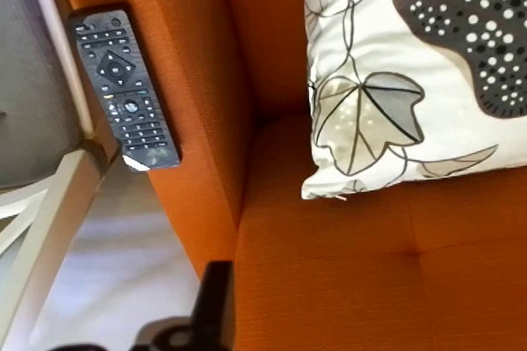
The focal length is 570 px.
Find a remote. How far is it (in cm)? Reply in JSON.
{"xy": [101, 27], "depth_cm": 47.1}
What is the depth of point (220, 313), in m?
0.127
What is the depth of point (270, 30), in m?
0.705
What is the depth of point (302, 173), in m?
0.666
